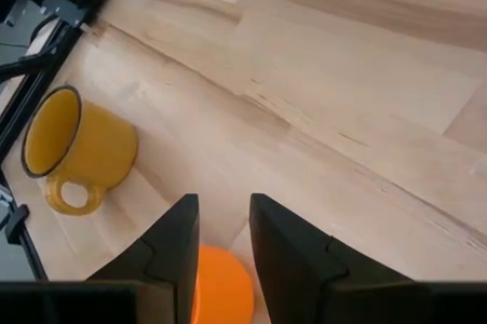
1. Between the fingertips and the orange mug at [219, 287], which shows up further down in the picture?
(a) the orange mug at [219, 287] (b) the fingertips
(a) the orange mug at [219, 287]
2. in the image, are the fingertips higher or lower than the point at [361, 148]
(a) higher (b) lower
(b) lower
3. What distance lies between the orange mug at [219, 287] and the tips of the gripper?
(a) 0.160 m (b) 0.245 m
(a) 0.160 m
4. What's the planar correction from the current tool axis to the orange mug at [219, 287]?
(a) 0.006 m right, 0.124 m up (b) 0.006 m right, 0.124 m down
(b) 0.006 m right, 0.124 m down
